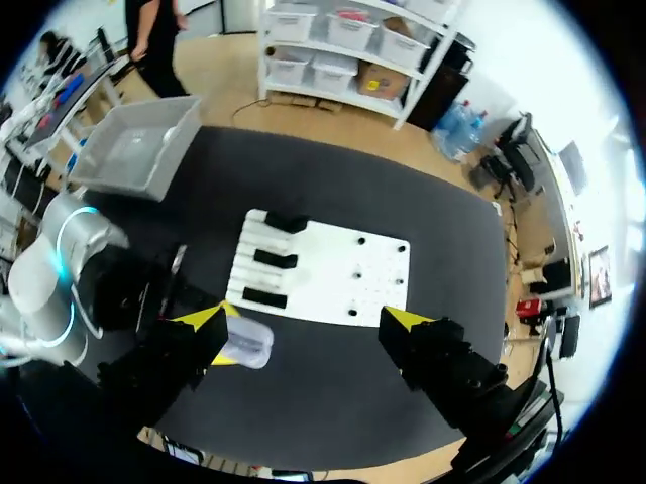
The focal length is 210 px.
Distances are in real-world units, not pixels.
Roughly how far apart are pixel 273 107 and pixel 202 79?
1.005 m

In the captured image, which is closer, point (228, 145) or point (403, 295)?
point (403, 295)

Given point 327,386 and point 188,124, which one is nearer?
point 327,386

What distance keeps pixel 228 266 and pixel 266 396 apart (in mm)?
225

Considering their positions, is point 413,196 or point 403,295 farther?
point 413,196

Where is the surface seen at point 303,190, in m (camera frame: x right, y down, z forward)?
(-0.013, -0.083, 0.385)

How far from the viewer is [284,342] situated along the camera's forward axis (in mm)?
298

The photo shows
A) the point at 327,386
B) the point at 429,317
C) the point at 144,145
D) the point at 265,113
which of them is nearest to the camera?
the point at 327,386

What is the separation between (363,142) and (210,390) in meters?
1.612

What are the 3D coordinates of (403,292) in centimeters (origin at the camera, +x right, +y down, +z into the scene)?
(16.2, 10.1, 34.0)

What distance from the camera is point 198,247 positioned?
328 millimetres

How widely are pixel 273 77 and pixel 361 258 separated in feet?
5.216

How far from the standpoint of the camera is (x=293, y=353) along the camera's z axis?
0.965 ft

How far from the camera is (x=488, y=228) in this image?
426mm

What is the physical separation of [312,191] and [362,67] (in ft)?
5.065

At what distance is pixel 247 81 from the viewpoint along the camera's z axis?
5.086 feet

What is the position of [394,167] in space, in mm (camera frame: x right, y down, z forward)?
(184, -149, 430)

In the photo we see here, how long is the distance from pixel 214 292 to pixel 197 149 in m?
0.305

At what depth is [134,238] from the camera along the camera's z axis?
31.4 cm

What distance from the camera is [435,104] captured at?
4.153 ft

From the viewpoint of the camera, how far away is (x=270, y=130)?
1.377 m

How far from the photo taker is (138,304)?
149 mm

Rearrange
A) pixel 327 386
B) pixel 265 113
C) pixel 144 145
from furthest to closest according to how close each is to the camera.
pixel 265 113, pixel 144 145, pixel 327 386
